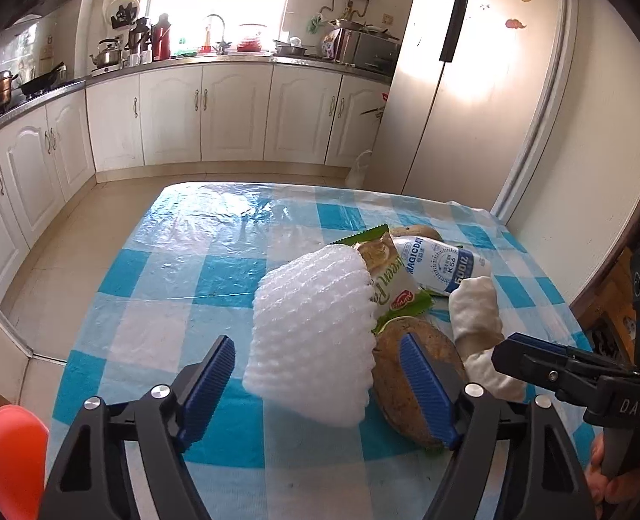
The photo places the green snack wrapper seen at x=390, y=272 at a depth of 19.1 cm.
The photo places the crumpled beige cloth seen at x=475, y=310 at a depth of 14.9 cm.
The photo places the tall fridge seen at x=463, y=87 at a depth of 61.2 cm.
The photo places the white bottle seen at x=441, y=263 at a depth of 18.9 cm.
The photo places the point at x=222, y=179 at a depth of 148.7 cm.
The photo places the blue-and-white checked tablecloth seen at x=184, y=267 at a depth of 20.5 cm.
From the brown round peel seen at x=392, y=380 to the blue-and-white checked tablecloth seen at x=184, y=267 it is 18.5 cm.
